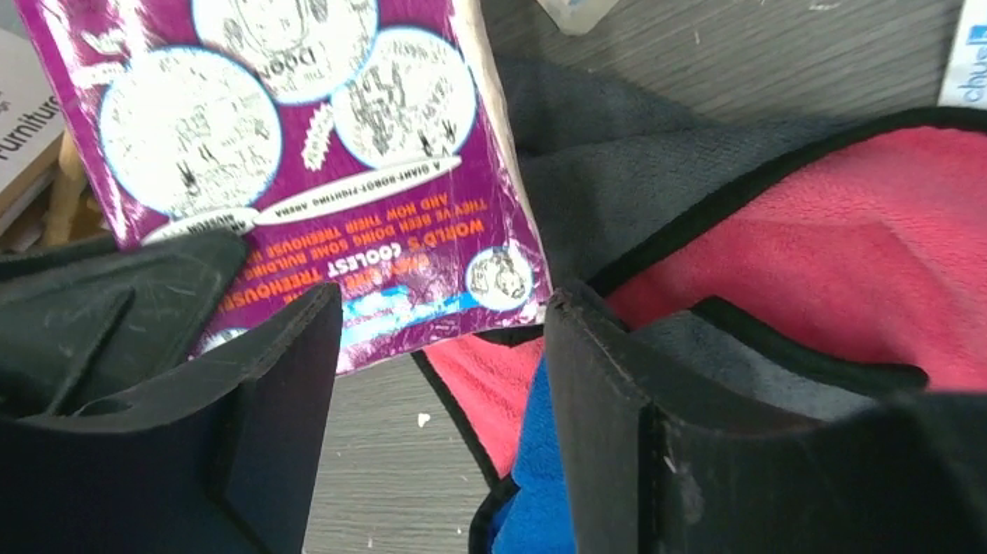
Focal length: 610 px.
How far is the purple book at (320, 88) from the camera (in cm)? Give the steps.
Physical size ≈ 12.2 cm
Edge pixels: (79, 145), (488, 49)
Apparent size = √((488 - 79)² + (145 - 49)²) = 420 px
Distance = focal length × physical size / apparent size = 610 × 12.2 / 420 = 17.7 cm
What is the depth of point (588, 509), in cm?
10.3
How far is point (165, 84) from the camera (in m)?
0.171
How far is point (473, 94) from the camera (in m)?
0.180
